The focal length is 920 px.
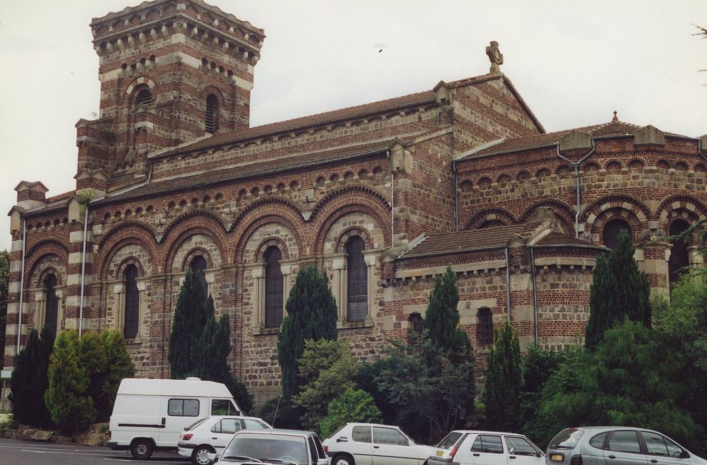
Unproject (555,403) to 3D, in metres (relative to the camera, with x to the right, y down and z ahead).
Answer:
(5.22, 4.43, 23.81)

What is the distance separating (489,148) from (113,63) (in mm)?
23664

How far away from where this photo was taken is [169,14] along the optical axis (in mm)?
48719

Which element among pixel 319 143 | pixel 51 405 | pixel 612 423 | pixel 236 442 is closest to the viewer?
pixel 236 442

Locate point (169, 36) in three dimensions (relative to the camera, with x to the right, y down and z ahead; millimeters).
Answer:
(-9721, -10389, 48688)

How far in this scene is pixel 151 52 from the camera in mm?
49375

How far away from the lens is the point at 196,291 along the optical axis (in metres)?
34.6

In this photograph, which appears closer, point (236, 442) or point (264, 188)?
point (236, 442)

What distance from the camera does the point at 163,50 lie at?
4894 cm

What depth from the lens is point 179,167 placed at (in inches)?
1746

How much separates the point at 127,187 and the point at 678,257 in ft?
84.0

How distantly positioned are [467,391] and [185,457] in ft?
27.2

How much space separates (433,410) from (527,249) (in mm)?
6001

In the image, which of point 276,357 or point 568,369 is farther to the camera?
point 276,357

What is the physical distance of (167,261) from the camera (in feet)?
132

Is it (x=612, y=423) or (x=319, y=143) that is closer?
(x=612, y=423)

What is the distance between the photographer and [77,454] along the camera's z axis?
27.6m

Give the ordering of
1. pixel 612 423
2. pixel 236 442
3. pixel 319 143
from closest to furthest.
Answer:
pixel 236 442, pixel 612 423, pixel 319 143

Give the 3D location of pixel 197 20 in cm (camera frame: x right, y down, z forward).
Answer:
(-829, -1126, 4894)

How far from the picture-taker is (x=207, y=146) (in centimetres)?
4303

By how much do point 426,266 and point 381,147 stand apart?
20.1ft

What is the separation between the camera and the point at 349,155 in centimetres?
3500

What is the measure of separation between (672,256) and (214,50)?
2829 centimetres
